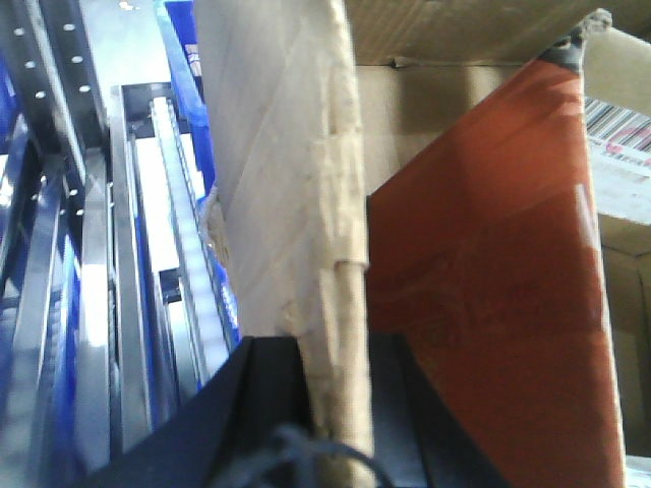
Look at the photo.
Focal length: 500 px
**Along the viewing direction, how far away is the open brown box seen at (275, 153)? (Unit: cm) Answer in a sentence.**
From the viewpoint of this photo, the open brown box seen at (275, 153) is 11.2 cm away.

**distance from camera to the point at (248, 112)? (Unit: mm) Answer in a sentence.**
In camera coordinates, the point at (248, 112) has a depth of 137 mm.

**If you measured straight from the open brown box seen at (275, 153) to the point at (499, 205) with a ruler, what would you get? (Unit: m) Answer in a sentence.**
The segment joining the open brown box seen at (275, 153) and the point at (499, 205) has a length of 0.088 m.

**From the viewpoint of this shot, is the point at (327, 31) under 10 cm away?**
yep

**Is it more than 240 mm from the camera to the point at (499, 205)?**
nope

